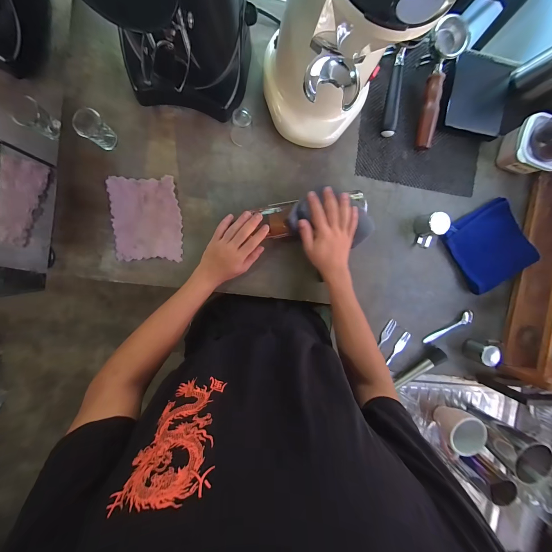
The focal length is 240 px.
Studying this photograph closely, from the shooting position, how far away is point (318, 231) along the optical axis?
1.499 feet

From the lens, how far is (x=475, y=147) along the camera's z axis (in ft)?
1.82

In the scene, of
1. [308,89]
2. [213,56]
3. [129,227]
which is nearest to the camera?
[308,89]

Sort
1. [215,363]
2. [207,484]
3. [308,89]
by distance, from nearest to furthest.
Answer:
[207,484], [215,363], [308,89]

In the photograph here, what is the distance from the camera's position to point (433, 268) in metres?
0.56

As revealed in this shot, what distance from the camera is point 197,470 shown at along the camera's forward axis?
184 millimetres

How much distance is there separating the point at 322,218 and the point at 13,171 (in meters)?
0.56

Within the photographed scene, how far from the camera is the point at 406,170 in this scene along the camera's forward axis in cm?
54.5

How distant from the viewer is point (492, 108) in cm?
53.9

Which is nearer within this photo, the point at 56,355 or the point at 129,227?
the point at 129,227

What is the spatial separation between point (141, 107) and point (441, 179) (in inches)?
25.55

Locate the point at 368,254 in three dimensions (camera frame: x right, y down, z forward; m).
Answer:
(0.208, -0.047, 0.547)

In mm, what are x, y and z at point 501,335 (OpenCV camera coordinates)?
(550, 146, 596)

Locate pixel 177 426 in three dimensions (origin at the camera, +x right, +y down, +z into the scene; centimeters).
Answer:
(-8.9, 13.5, 21.9)

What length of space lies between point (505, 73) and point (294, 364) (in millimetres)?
763

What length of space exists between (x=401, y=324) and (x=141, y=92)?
0.71m

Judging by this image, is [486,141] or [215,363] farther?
[486,141]

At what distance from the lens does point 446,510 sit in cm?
21.2

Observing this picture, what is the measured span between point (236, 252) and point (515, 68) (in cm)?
71.8

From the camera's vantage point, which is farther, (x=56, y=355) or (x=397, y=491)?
(x=56, y=355)

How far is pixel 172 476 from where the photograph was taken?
183mm

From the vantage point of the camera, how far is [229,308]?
48.6cm

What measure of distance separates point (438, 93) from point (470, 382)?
0.66 metres
